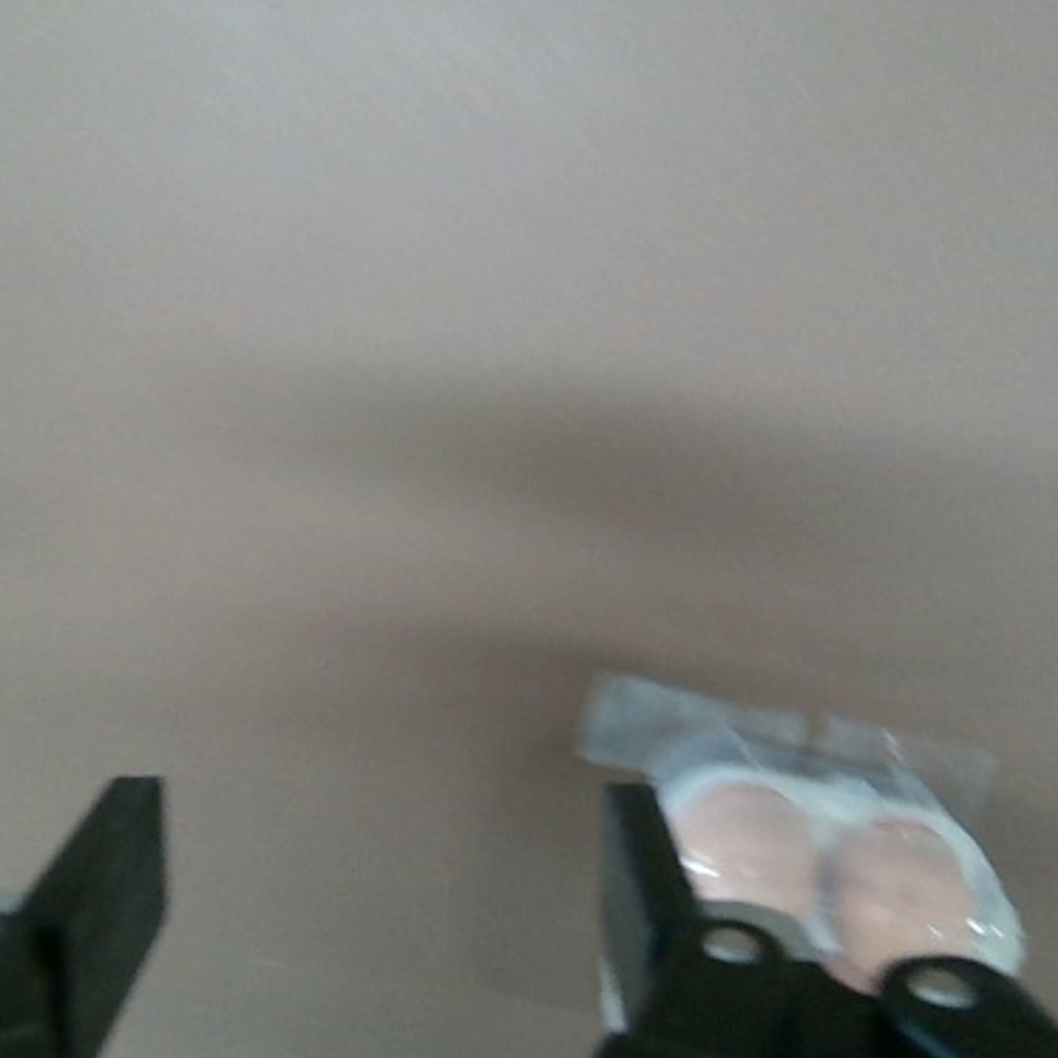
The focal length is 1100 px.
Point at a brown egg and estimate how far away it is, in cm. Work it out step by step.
Location: (900, 892)
Edge pixels: (829, 906), (974, 906)
Span in pixels = 974 − 829 = 145 px
True span ≈ 4.0 cm
Depth = focal length × true span / span in pixels = 1100 × 4.0 / 145 = 30.3 cm
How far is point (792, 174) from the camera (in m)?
0.322
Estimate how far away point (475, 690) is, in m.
0.360
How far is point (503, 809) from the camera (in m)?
0.368
